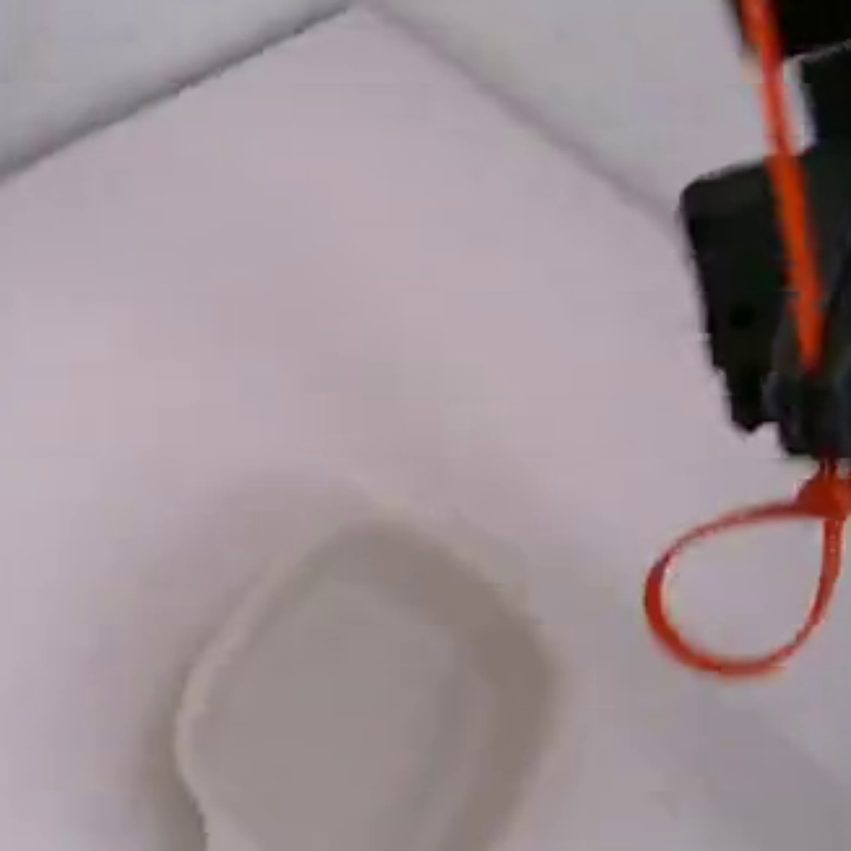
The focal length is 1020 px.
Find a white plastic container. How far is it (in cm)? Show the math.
Location: (365, 711)
Opposite edges: (210, 651), (498, 843)
Span in the image = √((498 - 210)² + (843 - 651)²) = 346 px
Physical span ≈ 14.5 cm
Distance from the camera = focal length · physical span / span in the image = 1020 · 14.5 / 346 = 42.7 cm
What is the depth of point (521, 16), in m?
0.843
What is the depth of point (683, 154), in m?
0.854
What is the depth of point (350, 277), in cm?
65.4
